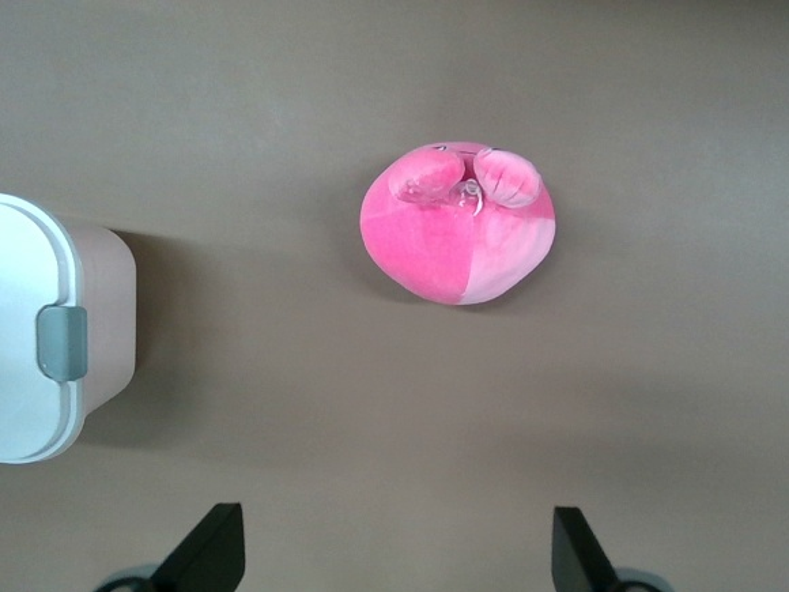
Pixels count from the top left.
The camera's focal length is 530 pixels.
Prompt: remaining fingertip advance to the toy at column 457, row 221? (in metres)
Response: About 0.282 metres, forward only.

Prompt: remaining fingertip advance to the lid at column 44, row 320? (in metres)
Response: About 0.288 metres, forward only.

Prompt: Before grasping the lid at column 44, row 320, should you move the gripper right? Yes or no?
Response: no

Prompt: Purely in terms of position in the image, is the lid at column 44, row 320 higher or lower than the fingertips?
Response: The lid at column 44, row 320 is higher in the image.

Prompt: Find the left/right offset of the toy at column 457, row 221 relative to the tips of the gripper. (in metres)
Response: 0.029 metres right, more or less.

